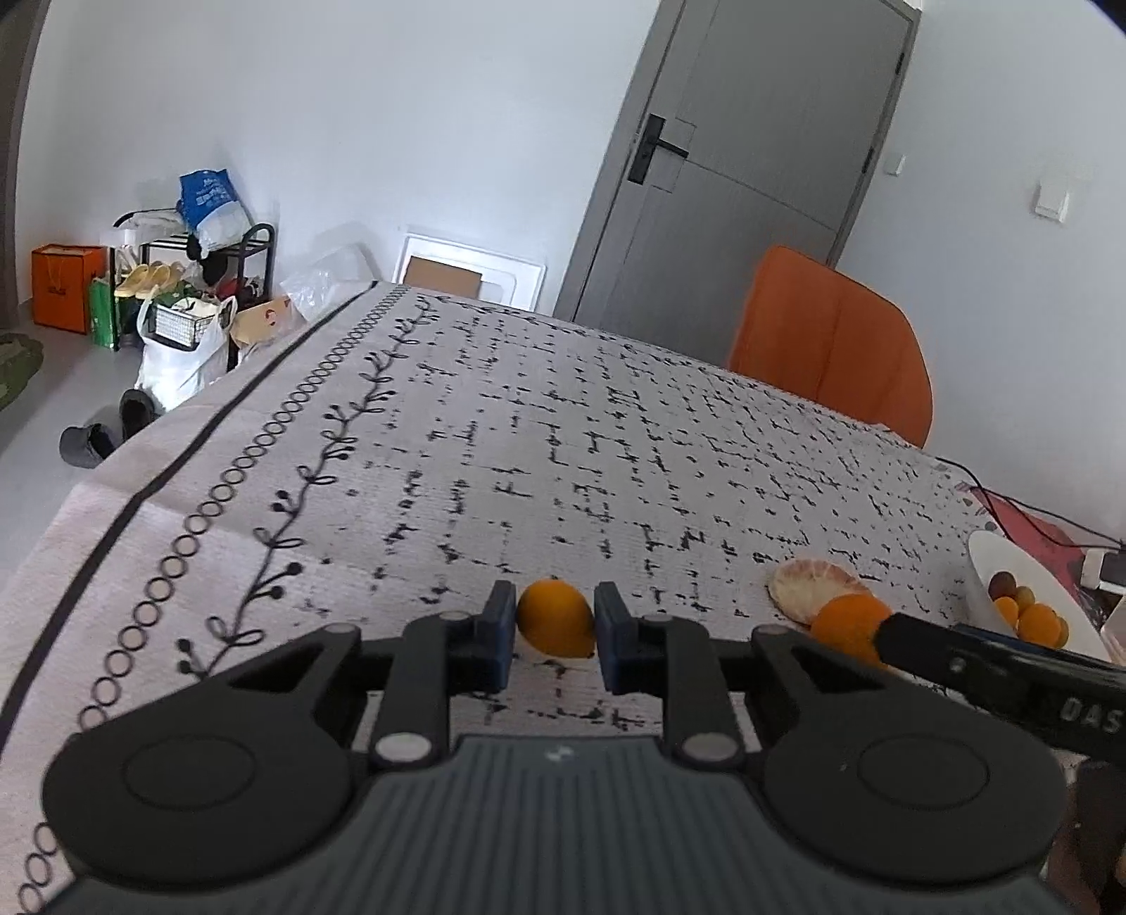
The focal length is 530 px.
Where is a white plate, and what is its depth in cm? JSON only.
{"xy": [994, 554], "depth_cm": 30.7}
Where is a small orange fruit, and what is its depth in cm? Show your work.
Position in the image: (553, 611)
Edge pixels: (556, 580), (556, 656)
Apparent span = 656 - 580 = 76 px
Actual span: about 2.1 cm
Depth = focal length * actual span / apparent span = 530 * 2.1 / 76 = 14.6 cm
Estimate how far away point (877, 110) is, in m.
1.236
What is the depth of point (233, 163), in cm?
129.4
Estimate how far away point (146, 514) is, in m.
0.155
